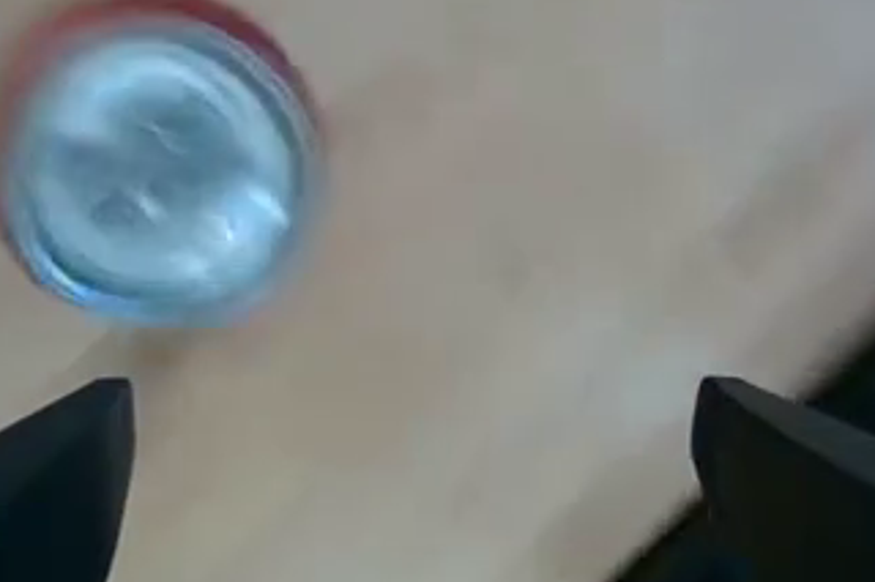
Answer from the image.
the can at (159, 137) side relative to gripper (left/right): left
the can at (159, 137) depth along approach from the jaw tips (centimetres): 17.0
